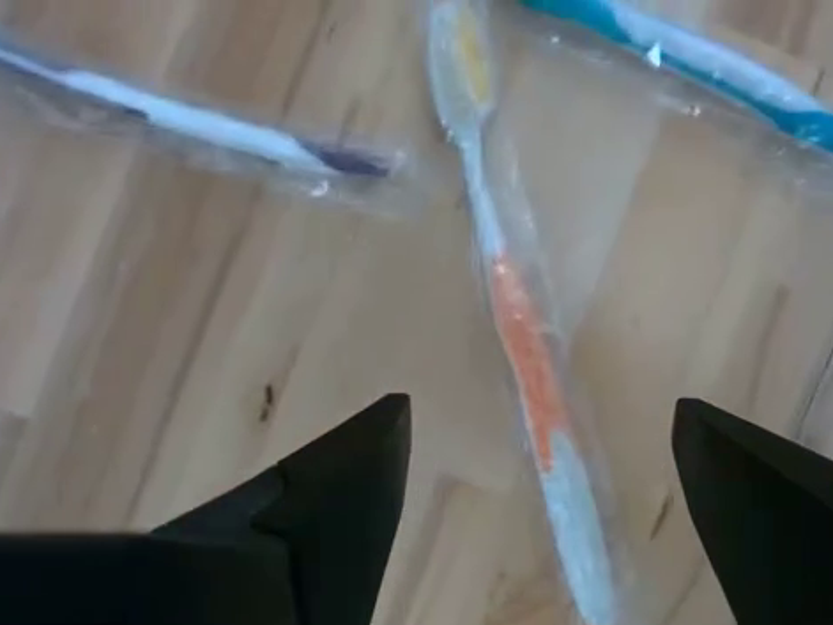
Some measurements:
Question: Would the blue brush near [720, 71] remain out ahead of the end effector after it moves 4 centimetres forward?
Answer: yes

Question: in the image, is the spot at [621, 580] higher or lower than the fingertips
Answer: lower

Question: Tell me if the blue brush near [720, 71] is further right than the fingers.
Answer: yes

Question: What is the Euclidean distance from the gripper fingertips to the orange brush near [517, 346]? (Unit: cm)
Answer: roughly 5.5 centimetres

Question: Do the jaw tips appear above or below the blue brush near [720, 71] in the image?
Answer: below

